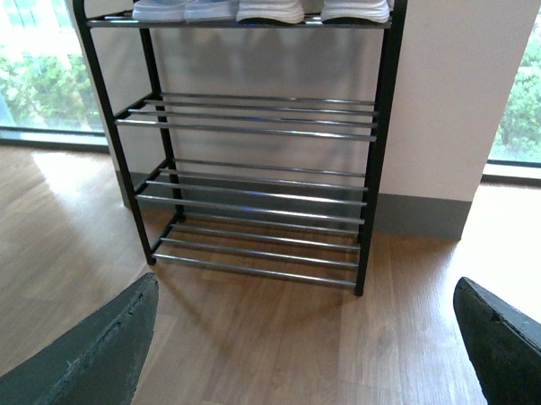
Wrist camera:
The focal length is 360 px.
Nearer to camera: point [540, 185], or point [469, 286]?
Point [469, 286] sits closer.
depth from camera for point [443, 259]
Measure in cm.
Its depth is about 85.7 cm.
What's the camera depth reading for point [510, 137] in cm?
Around 106.8 cm.
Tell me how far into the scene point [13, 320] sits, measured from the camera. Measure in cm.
Its depth is about 77.2 cm.
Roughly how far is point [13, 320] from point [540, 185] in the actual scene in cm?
They're about 151.7 cm apart.
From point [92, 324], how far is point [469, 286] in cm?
~9.1 cm
